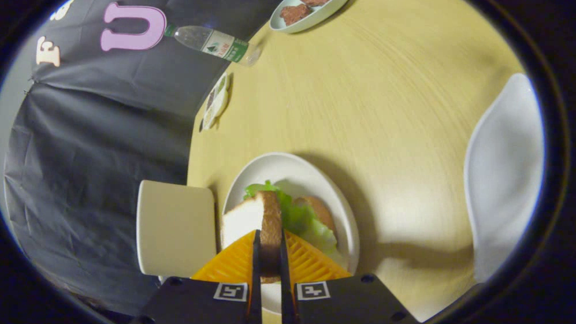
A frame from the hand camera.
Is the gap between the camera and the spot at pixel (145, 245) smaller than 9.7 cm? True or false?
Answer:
false
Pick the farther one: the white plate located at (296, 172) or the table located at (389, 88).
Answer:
the white plate
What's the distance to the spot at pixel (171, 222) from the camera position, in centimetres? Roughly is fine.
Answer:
About 28 cm.
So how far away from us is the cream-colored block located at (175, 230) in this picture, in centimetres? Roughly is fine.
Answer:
Looks like 28 cm.
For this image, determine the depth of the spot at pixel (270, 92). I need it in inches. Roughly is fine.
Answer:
The camera is 11 in from the spot at pixel (270, 92).
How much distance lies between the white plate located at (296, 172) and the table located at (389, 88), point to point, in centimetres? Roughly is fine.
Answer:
About 13 cm.
